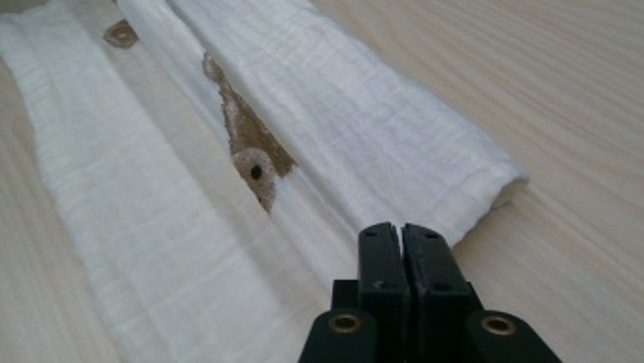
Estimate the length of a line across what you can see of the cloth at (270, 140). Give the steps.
Real size ≈ 16.4 cm
Endpoints: (66, 226), (410, 83)
Size in pixels = √((410 - 66)² + (226 - 83)²) = 373 px
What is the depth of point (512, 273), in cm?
15.8
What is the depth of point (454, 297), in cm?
7.3
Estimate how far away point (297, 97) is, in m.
0.191
